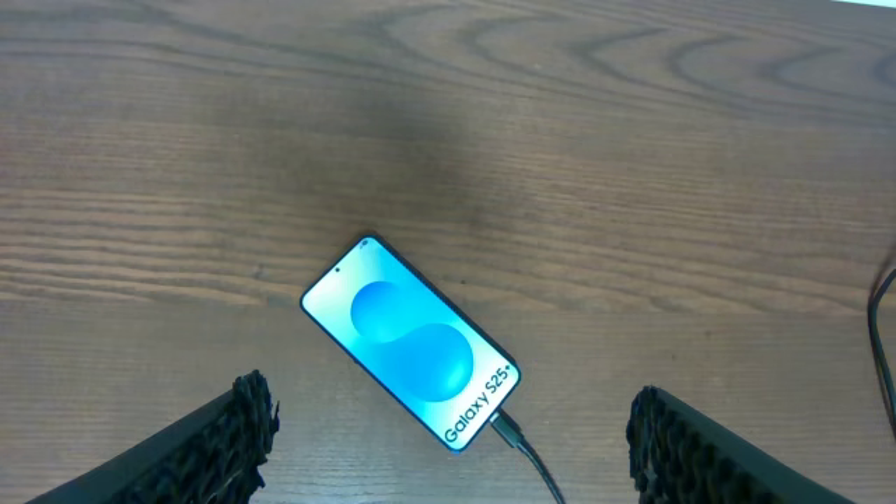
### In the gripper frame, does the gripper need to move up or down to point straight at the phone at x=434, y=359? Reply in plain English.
Move down.

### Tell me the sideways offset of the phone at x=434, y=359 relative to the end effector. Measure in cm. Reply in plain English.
That's 1.2 centimeters to the left.

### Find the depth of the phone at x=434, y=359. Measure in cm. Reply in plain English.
Roughly 32.4 centimeters from the viewpoint.

